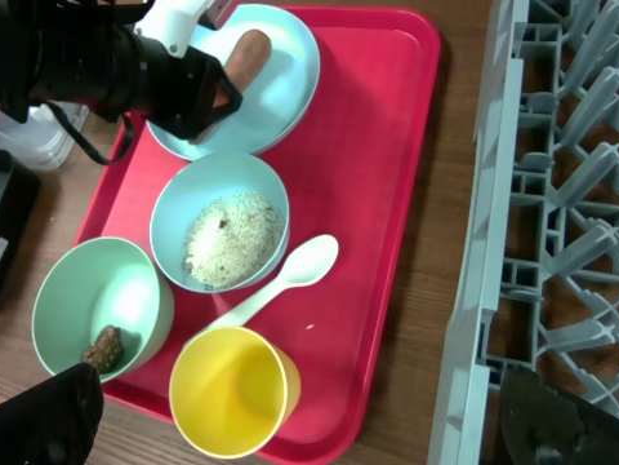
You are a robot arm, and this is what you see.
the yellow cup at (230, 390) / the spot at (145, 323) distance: 10.3 centimeters.
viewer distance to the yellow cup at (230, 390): 31.8 centimeters.
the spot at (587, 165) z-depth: 25.9 centimeters.
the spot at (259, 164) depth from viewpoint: 34.4 centimeters.
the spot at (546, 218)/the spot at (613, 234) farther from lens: The spot at (546, 218).
